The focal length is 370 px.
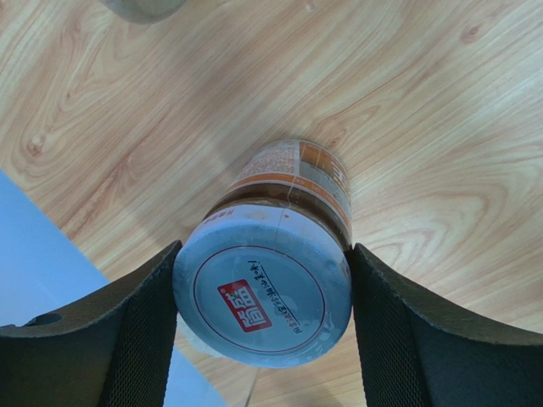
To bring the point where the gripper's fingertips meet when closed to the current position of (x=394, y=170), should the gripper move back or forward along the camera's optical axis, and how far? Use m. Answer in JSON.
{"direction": "forward", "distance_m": 0.039}

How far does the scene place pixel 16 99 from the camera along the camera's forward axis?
0.22 m

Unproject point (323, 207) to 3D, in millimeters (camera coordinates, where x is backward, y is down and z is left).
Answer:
(-130, 1, -18)

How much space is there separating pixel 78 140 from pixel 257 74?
0.12 meters

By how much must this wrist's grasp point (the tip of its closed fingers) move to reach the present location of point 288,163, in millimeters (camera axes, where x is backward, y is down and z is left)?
(-4, -37, -8)

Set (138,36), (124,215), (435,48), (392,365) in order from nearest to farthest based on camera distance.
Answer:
1. (392,365)
2. (435,48)
3. (138,36)
4. (124,215)

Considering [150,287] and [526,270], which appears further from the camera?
[526,270]

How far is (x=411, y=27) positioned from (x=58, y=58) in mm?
188

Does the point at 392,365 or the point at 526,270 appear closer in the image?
the point at 392,365

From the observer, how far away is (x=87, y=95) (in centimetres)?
21.2

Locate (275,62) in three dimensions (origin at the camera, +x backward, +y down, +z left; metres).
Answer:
(-0.180, -0.069, -0.002)

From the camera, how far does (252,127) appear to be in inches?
7.74

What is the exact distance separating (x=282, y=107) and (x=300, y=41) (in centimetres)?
3.2

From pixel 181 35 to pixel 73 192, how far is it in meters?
0.13

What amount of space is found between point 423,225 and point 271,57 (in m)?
0.12

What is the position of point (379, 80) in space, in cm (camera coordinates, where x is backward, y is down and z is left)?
(-17.2, -5.8, -5.1)

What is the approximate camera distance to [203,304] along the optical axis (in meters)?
0.12

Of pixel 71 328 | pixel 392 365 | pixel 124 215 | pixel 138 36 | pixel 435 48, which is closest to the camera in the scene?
pixel 71 328

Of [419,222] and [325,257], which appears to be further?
[419,222]

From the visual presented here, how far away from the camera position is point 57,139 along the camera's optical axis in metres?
0.23

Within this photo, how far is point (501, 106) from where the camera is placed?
16.5 cm

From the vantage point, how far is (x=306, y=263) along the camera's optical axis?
0.364 ft

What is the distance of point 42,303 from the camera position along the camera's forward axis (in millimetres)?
270

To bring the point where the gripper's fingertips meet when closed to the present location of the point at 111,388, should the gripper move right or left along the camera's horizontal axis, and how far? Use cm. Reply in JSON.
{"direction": "left", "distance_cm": 3.2}

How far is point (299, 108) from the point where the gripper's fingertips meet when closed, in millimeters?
79

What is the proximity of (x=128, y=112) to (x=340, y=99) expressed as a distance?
120 mm

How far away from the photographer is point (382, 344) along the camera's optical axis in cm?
10.2
